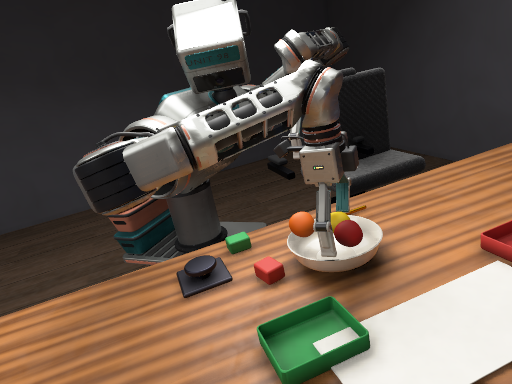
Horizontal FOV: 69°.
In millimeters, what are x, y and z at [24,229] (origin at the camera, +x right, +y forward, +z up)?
(-2307, 3681, -374)

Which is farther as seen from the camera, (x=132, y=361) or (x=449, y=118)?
(x=449, y=118)

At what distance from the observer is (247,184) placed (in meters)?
3.635

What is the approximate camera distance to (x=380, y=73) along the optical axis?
183.1 cm

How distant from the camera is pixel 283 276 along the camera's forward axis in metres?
0.694

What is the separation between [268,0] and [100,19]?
172.4 centimetres

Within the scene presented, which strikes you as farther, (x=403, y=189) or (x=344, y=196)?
(x=403, y=189)

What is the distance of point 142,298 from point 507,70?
2802 millimetres

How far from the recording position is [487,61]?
2605mm

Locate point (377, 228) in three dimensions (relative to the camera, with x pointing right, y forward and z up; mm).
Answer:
(233, 708, -70)

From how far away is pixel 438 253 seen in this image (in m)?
0.675

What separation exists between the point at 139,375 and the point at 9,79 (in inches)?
147.28

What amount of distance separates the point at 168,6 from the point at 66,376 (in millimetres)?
3786

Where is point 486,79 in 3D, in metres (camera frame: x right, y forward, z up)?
(1.654, 2.651, 0.807)

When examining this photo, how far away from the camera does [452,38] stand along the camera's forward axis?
281.2 centimetres

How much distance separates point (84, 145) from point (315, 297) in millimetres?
3652

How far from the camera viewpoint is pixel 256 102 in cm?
54.8

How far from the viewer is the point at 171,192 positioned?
904 mm

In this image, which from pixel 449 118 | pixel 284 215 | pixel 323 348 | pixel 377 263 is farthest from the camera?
pixel 449 118

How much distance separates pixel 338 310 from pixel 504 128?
2719mm

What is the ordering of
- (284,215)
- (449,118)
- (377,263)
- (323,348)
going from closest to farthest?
(323,348)
(377,263)
(284,215)
(449,118)

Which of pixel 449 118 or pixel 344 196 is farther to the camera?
pixel 449 118

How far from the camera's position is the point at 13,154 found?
11.586 feet
